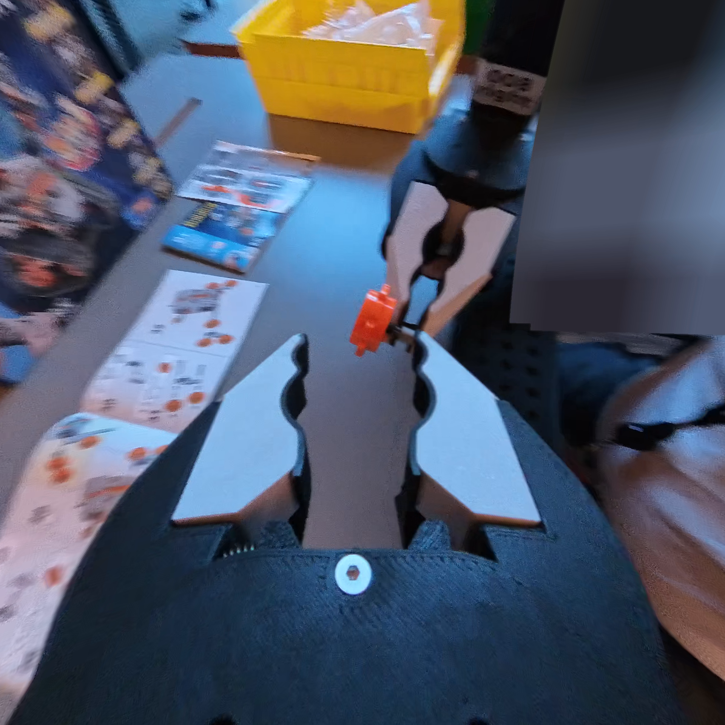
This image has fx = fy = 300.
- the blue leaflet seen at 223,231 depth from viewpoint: 39cm
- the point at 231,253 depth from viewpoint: 37cm
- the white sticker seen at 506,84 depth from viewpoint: 17cm
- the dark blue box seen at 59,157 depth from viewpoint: 30cm
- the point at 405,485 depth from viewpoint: 25cm
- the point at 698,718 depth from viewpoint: 26cm
